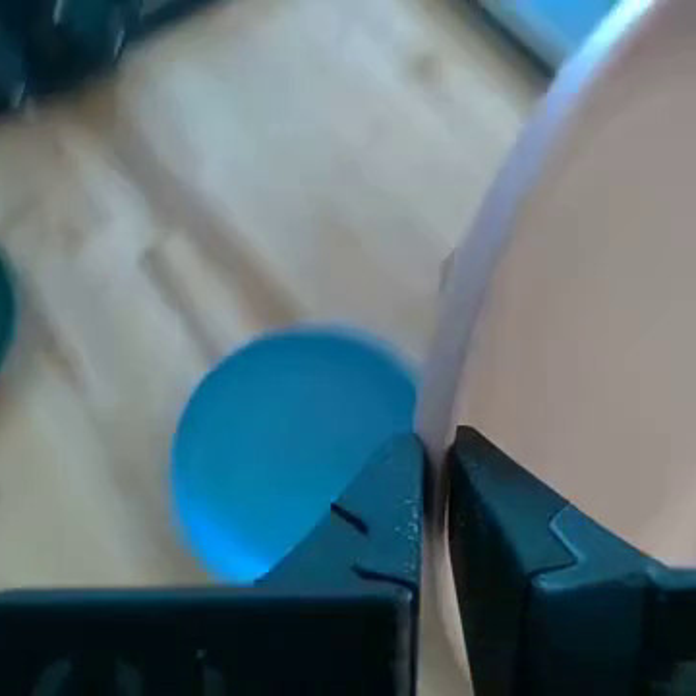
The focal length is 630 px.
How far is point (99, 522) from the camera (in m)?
0.47
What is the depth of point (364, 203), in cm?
56.1
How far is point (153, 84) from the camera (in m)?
0.62
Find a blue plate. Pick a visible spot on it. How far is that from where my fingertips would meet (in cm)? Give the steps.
Where the fingertips would meet: at (434, 457), depth ≈ 10.9 cm
Blue plate: at (294, 408), depth ≈ 48.4 cm
Ahead = object depth - fingertip depth = 48.4 - 10.9 = 37.5 cm
Right of the fingertips ≈ -7.2 cm
Down from the fingertips ≈ 2.7 cm
Distance = sqrt(ahead^2 + right^2 + down^2) = sqrt(37.5^2 + (-7.2)^2 + 2.7^2) = 38.3 cm
